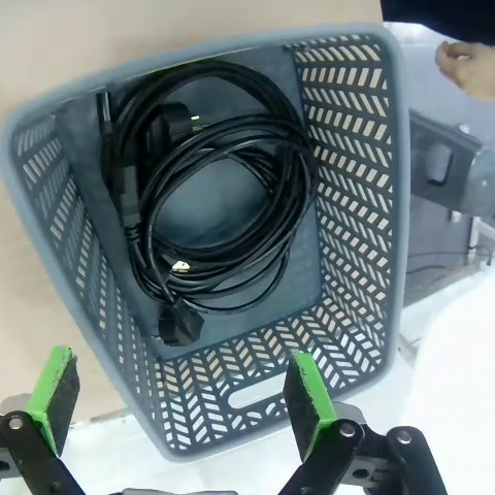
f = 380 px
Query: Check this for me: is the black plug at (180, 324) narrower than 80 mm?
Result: Yes
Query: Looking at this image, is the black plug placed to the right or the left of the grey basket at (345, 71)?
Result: left
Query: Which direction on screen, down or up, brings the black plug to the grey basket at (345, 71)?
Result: up
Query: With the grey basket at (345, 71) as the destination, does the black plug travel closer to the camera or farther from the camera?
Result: closer
